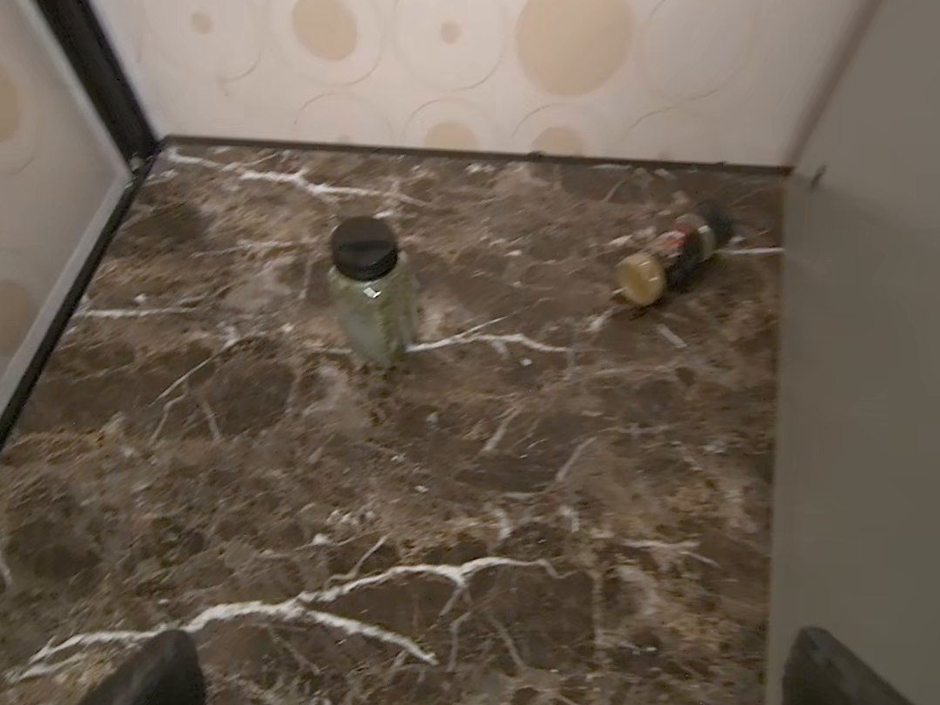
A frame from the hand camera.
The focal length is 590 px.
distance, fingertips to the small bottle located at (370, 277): 29.5 centimeters
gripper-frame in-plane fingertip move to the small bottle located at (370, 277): left 6.9 centimeters and down 4.7 centimeters
